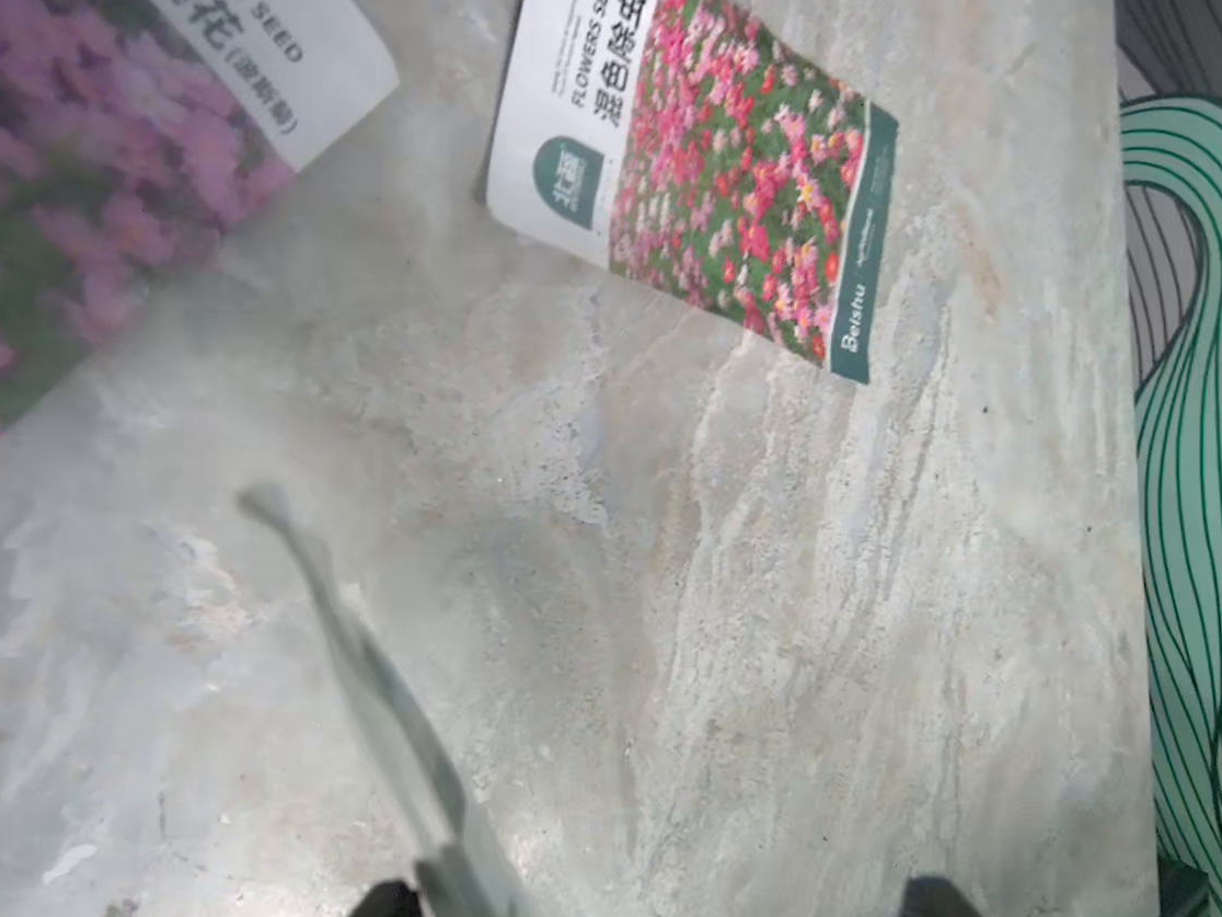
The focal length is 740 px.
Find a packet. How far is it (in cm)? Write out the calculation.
Location: (691, 158)
Edges: (639, 279), (756, 18)
Span in pixels = √((756 - 639)² + (279 - 18)²) = 286 px
Physical span ≈ 10.6 cm
Depth = focal length · physical span / span in pixels = 740 · 10.6 / 286 = 27.4 cm
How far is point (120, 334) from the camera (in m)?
0.175
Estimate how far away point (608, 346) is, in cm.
24.6
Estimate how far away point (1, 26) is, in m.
0.162
